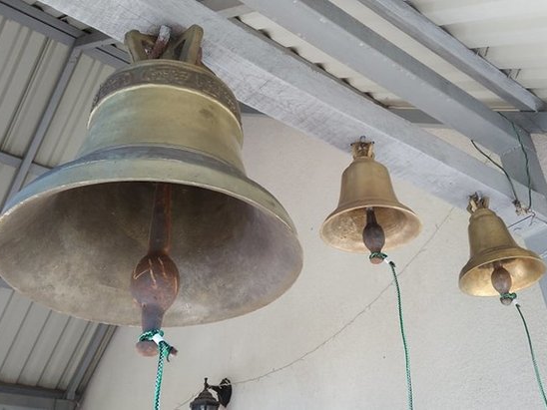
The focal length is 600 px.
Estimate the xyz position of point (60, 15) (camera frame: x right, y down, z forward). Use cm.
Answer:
(-147, -131, 414)

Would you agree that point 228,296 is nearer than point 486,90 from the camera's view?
Yes

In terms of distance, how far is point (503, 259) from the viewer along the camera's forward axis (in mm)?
1695

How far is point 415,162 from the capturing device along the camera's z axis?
5.45 ft

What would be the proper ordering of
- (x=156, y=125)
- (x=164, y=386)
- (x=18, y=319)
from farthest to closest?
1. (x=18, y=319)
2. (x=164, y=386)
3. (x=156, y=125)

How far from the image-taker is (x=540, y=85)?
206cm

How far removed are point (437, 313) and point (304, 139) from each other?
5.66ft

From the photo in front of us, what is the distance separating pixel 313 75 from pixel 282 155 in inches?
98.4

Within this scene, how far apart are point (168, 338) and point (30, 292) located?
3.56 metres

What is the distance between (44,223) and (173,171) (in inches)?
16.3

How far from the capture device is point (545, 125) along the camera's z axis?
2.13 metres

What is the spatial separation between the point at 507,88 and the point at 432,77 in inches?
17.2

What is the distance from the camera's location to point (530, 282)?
5.49 feet

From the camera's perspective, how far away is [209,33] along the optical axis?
4.32ft

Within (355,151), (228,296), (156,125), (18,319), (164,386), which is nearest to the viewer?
(156,125)

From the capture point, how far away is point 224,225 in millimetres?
1276

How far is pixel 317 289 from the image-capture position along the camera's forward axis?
3.15m

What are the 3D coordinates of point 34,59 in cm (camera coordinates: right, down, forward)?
(-170, -104, 428)

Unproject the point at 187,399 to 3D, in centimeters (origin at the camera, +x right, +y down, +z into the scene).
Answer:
(-58, 130, 399)

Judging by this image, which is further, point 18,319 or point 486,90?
point 18,319

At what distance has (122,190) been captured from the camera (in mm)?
1319

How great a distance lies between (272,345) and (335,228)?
1885mm

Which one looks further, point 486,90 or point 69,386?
point 69,386
